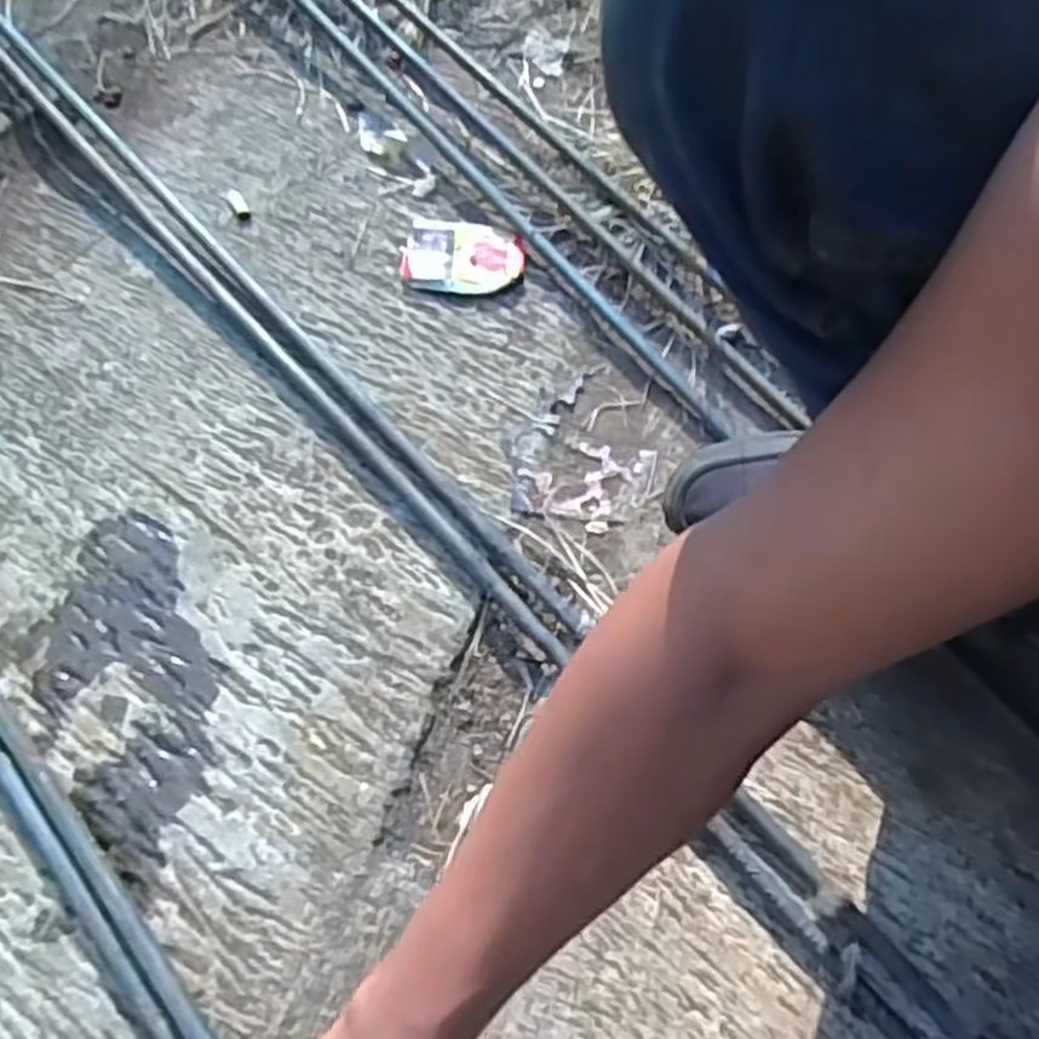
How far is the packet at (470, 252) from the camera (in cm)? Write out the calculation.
Opposite edges: (400, 250), (525, 263)
True size ≈ 9.7 cm
Size in pixels = √((525 − 400)² + (263 − 250)²) = 126 px
Focal length ≈ 890 px
Depth = focal length × true size / size in pixels = 890 × 9.7 / 126 = 68.5 cm
